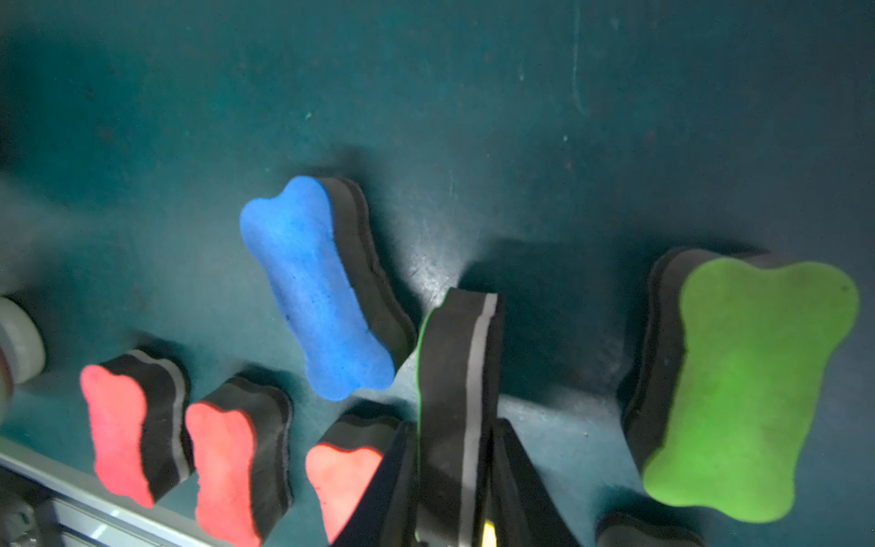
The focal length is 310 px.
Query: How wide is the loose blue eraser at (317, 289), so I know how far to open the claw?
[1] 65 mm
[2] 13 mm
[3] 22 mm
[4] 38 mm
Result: 4
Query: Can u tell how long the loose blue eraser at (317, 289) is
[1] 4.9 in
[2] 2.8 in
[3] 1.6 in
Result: 2
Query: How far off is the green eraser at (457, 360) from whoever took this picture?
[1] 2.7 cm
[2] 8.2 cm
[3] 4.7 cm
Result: 2
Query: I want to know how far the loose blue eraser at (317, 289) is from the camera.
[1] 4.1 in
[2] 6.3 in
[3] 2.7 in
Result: 1
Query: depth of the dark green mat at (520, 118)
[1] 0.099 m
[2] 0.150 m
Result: 1
